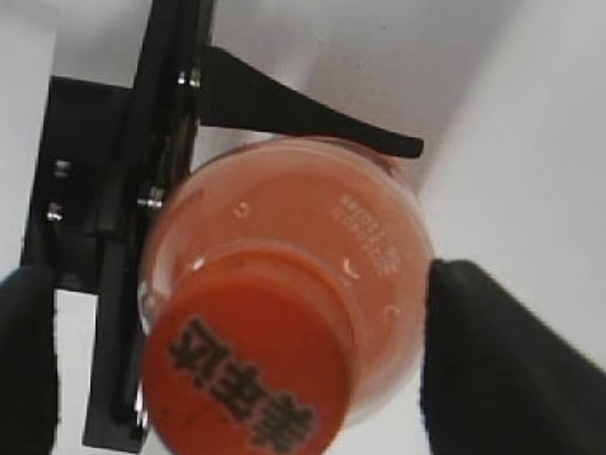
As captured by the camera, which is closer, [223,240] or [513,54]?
[223,240]

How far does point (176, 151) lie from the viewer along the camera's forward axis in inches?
10.07

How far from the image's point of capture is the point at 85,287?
0.26 metres

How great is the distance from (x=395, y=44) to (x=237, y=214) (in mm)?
204

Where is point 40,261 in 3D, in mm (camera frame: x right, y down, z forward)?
(-75, 10, 244)

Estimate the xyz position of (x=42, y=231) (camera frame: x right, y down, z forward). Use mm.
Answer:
(-73, 1, 237)

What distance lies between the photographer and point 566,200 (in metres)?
0.34

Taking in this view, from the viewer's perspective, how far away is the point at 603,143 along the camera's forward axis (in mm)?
338

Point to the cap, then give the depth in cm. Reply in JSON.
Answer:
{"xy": [250, 400], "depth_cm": 11.6}

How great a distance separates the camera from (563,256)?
0.35 metres

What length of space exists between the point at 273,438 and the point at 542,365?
4.0 cm

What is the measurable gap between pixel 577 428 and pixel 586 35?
0.921 ft

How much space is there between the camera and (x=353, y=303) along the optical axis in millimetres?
131

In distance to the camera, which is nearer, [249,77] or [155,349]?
[155,349]

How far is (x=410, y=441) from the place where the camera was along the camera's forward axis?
363 mm

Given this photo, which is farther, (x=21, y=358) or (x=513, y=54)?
(x=513, y=54)

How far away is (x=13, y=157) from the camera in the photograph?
0.19 metres

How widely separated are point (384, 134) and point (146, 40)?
3.07 inches
